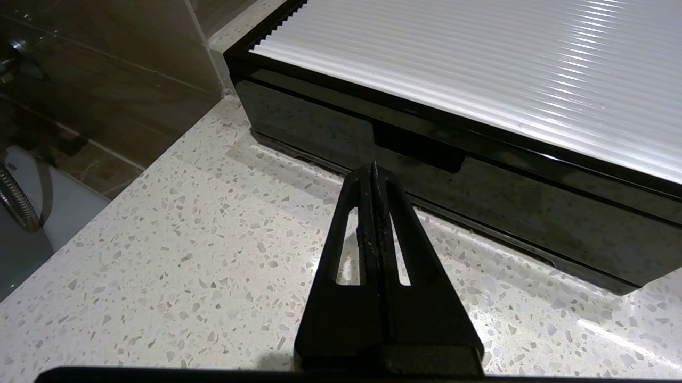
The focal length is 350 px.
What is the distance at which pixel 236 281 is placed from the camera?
6.91 inches

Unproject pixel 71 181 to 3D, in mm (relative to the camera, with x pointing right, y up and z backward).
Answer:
(-417, 24, -524)

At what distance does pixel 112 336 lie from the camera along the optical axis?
164 mm

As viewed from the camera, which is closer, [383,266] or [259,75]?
[383,266]

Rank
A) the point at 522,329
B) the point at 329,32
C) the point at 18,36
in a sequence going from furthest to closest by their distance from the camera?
the point at 18,36 > the point at 329,32 > the point at 522,329

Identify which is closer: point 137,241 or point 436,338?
point 436,338

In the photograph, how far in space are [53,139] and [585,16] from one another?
803 mm

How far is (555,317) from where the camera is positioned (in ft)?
0.51

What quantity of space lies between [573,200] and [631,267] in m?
0.04

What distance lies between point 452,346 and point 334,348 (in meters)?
0.02

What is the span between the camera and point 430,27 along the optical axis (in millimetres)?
172

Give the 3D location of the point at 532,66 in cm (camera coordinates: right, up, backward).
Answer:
(8.3, 5.7, -15.0)

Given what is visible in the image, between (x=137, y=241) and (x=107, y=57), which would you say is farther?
(x=107, y=57)

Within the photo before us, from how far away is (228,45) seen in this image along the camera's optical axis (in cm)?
22.4

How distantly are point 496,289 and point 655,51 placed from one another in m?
0.13

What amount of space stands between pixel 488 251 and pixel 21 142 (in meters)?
0.83

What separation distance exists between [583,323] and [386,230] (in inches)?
4.72

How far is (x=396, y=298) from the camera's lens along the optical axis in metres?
0.08

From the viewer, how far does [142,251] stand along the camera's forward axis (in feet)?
0.62

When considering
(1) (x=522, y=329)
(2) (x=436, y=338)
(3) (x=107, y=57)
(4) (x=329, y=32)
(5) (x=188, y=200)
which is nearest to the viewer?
(2) (x=436, y=338)

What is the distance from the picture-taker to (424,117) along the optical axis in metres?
0.14

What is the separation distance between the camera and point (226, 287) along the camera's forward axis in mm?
174

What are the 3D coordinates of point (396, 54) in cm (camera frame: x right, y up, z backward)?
(2.5, 6.7, -16.2)
